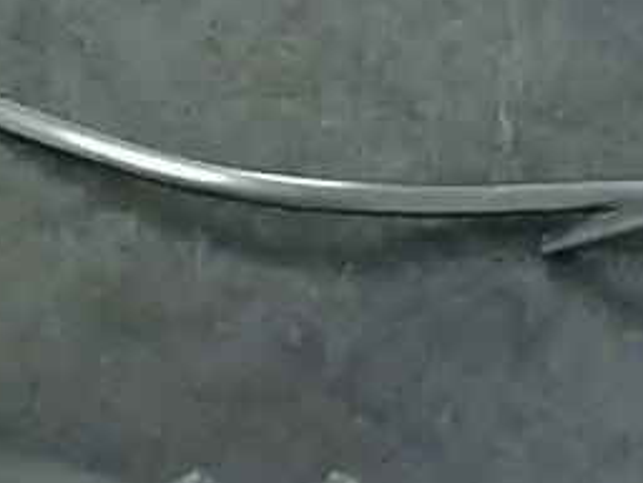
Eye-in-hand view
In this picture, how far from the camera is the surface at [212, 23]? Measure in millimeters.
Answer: Approximately 198 millimeters.
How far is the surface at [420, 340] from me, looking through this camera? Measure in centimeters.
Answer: Approximately 17 centimeters.
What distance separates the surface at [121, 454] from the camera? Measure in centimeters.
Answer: Approximately 17 centimeters.
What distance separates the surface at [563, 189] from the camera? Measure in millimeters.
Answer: Approximately 183 millimeters.
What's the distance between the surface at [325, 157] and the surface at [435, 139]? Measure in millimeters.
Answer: Approximately 19 millimeters.
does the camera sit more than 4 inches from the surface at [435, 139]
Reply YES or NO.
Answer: YES.
